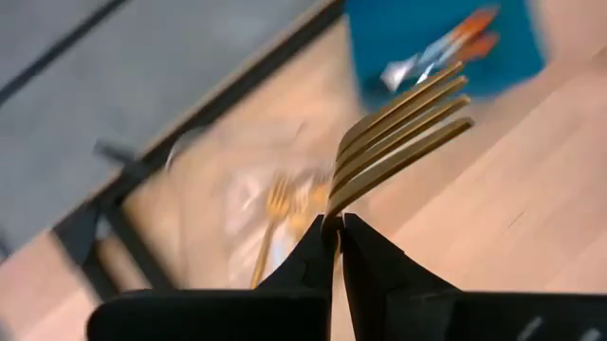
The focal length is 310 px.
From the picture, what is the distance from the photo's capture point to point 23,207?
4.138 feet

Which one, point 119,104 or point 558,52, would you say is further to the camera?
point 119,104

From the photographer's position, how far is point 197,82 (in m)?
1.306

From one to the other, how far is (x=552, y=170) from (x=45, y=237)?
1.950 ft

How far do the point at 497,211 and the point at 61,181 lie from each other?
1.549 m

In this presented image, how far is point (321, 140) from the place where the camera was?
374mm

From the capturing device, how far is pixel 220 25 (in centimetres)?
135.9

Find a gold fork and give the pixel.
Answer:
[398,133]

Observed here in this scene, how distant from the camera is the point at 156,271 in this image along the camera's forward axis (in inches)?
13.72

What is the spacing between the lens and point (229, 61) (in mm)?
1316

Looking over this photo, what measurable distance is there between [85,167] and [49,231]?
1.108 metres

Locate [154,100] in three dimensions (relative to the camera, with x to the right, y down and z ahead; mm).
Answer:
(-652, -312, 1306)

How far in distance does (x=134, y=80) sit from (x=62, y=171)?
19.18 inches

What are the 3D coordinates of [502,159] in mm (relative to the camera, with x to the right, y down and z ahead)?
(226, -16, 352)

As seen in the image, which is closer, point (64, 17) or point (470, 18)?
point (470, 18)

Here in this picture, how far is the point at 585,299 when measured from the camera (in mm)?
35

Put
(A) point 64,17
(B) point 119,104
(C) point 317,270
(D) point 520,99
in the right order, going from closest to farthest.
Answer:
1. (C) point 317,270
2. (D) point 520,99
3. (B) point 119,104
4. (A) point 64,17

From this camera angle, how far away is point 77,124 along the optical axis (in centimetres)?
131.4
